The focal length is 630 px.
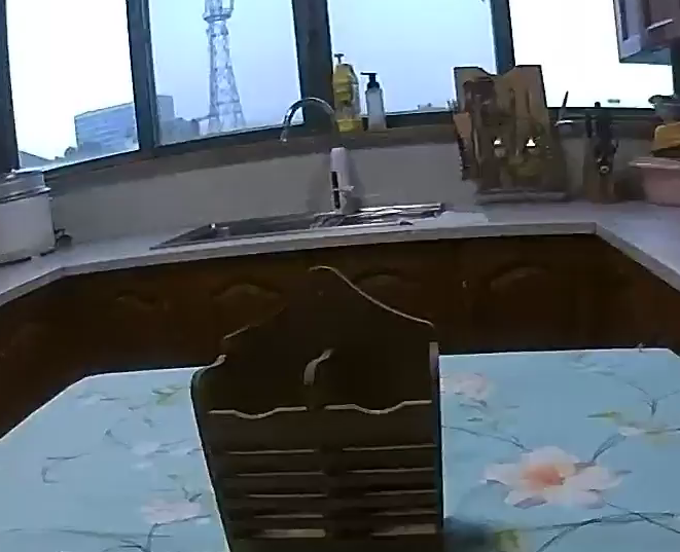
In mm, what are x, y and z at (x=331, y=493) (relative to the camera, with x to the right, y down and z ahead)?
(-6, 132, 370)

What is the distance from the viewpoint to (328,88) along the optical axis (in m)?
2.179

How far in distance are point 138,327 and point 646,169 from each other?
5.001 feet

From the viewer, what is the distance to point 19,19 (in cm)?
227.9

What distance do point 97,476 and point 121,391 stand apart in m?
0.222

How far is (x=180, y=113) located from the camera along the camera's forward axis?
228.2cm

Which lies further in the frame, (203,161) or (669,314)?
(203,161)

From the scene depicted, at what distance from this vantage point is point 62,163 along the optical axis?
230.6 cm

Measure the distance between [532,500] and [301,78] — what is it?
1.988m

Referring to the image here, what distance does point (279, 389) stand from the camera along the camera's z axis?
0.418 meters

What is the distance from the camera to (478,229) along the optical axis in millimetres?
1484

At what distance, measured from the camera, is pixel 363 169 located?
2.043 m

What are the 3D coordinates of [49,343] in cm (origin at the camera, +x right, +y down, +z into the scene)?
(-79.0, 16.2, 159.4)

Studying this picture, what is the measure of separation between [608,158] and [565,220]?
421 millimetres

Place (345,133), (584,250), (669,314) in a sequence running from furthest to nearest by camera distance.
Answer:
(345,133) → (584,250) → (669,314)

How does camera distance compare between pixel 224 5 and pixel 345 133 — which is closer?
pixel 345 133

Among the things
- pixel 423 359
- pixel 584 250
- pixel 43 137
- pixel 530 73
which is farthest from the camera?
pixel 43 137

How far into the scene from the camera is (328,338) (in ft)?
1.355

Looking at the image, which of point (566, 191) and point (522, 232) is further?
point (566, 191)

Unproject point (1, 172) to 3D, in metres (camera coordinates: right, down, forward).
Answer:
(-1.394, -0.475, 2.348)

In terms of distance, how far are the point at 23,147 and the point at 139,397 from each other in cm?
211.1

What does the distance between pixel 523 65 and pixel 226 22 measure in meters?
1.069

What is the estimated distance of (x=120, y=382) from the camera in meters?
0.777
